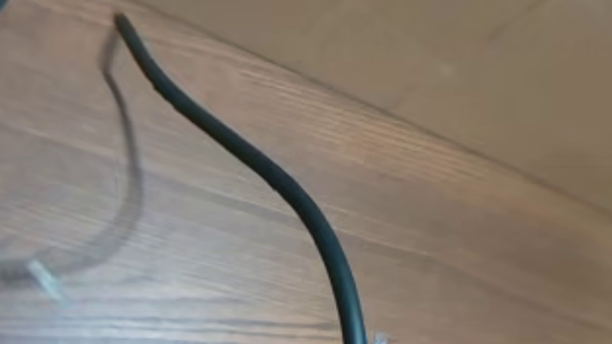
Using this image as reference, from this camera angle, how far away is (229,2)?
2.060 ft

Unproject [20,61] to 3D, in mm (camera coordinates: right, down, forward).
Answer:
(-245, -96, 572)

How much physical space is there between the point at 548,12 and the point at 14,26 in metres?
0.48

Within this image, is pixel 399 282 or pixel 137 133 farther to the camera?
pixel 399 282

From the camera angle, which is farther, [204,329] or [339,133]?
[339,133]

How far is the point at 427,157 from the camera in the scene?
75.9 centimetres

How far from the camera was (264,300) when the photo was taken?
604mm

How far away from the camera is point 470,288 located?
2.379ft

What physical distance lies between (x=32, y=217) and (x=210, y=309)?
6.54 inches

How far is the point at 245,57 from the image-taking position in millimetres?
682

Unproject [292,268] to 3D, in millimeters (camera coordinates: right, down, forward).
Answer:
(-12, 94, 628)

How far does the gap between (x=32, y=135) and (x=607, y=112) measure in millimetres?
582

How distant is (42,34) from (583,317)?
27.82 inches

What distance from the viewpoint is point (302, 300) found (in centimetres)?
62.2

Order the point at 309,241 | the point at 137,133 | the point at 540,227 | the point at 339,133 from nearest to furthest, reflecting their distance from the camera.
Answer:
the point at 137,133
the point at 309,241
the point at 339,133
the point at 540,227

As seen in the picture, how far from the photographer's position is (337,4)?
601 millimetres

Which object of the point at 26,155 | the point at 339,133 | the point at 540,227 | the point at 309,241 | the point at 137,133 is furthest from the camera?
the point at 540,227

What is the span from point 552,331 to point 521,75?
1.087 ft

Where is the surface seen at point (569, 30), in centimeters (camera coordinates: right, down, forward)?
(25.1, -13.4, 57.8)

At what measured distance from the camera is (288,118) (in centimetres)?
68.2

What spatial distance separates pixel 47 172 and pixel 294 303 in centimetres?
24.9

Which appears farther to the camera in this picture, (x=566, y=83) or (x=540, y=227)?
(x=540, y=227)

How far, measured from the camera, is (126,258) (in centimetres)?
55.8
